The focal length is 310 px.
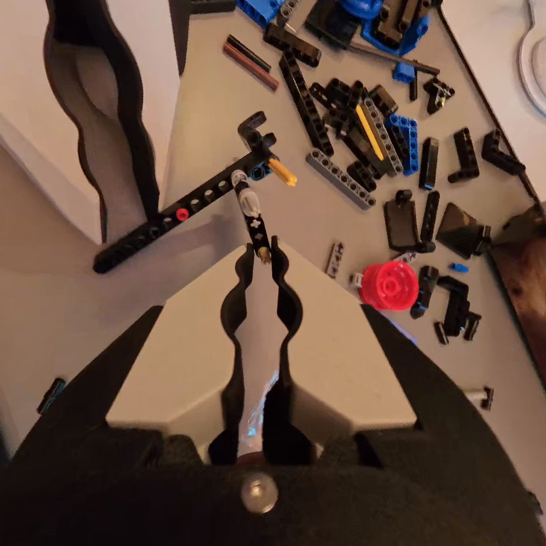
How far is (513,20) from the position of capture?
280mm

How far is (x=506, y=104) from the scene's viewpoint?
0.27 meters

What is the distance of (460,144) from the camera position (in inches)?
9.65

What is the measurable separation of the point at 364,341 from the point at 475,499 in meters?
0.04

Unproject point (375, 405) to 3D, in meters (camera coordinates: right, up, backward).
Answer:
(0.022, -0.028, -0.067)

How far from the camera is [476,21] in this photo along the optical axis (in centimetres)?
26.5

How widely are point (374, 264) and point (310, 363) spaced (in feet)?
0.48

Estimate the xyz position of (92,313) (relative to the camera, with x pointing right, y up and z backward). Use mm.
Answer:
(-92, -21, -156)

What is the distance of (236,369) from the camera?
74 millimetres

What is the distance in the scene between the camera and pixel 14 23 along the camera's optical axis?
0.284 ft

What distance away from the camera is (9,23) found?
86 mm

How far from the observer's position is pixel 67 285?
15.3cm

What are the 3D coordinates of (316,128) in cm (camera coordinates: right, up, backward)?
(2.8, 9.3, -20.5)

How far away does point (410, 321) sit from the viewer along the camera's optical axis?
0.22 metres

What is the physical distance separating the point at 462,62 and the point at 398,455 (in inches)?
12.39

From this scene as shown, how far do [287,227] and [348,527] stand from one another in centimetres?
16.4
